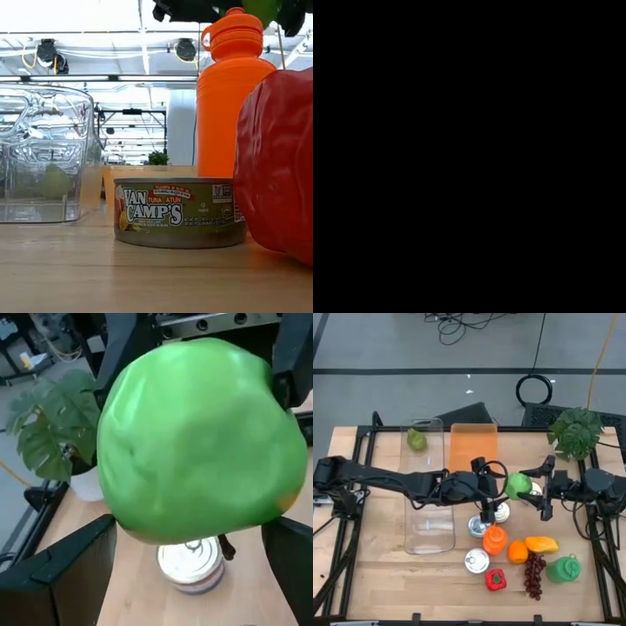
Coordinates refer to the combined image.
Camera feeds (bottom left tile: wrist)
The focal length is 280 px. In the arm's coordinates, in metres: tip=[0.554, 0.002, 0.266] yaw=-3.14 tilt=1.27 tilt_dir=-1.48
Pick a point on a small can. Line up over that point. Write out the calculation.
Small can: pixel (191, 566)
Going straight down, the gripper lands at: (188, 521)
Error right in the picture: about -0.037 m
Error up in the picture: about 0.117 m, after correcting for the viewing angle (in raw pixels, the point is below the landing spot)
Picture right, in the arm's axes = (cos(yaw), sin(yaw)) = (cos(-3.14), sin(-3.14)) = (-1.000, -0.002)
Picture up, in the arm's axes = (-sin(yaw), cos(yaw)) = (0.002, -1.000)
Move = error right * picture right + error up * picture up = -0.037 * (-1.000, -0.002) + 0.117 * (0.002, -1.000) = (0.037, -0.117) m
Goal = tip + move = (0.554, 0.002) + (0.037, -0.117) = (0.591, -0.115) m
Distance to move = sqrt(0.037^2 + (-0.117)^2) = 0.123 m
Lined up to begin with (within 0.02 m)? 0.123 >= 0.02, so no
